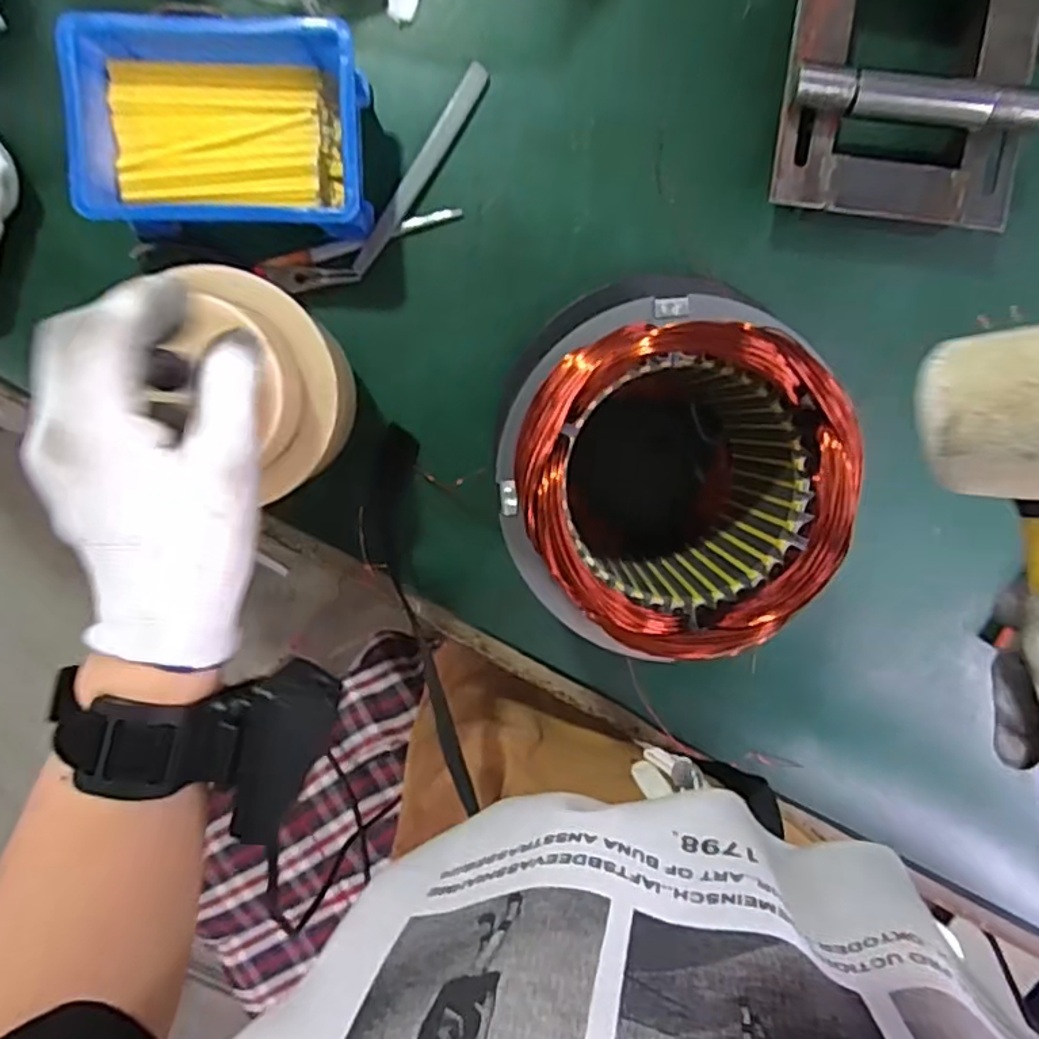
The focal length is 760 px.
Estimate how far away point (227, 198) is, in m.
0.38
